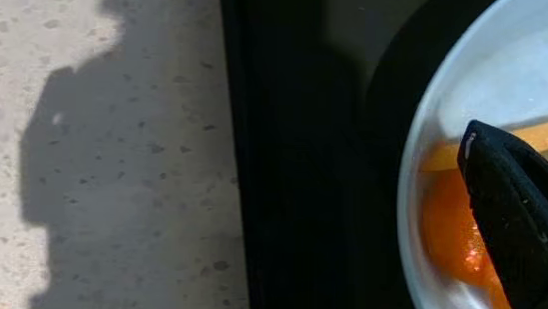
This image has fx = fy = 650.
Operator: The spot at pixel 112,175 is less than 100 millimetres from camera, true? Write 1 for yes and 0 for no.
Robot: 0
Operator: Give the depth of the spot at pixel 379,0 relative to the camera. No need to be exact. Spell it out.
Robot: two hundred seven millimetres
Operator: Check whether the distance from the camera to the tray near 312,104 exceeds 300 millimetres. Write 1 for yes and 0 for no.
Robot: 0
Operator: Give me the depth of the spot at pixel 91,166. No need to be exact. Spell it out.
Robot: two hundred nine millimetres
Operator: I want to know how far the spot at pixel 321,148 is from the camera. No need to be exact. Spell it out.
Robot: two hundred six millimetres
